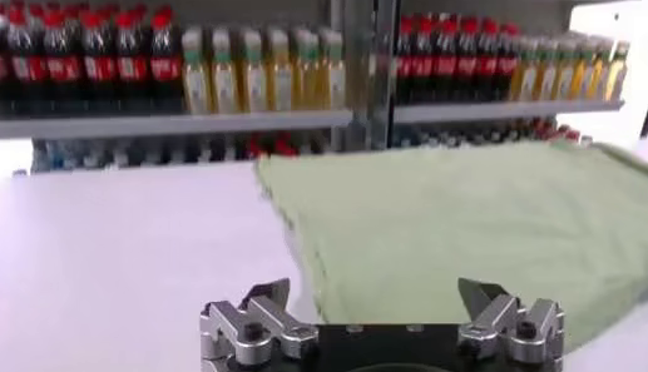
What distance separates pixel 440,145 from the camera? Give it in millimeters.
1311 millimetres
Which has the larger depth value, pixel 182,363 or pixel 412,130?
pixel 412,130
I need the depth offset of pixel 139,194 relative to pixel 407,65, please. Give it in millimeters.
-644 millimetres
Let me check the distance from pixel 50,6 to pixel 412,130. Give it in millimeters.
1076 millimetres
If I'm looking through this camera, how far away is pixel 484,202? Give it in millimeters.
487 millimetres
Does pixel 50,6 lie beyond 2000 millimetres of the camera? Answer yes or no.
no
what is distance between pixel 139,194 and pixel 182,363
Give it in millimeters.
274 millimetres
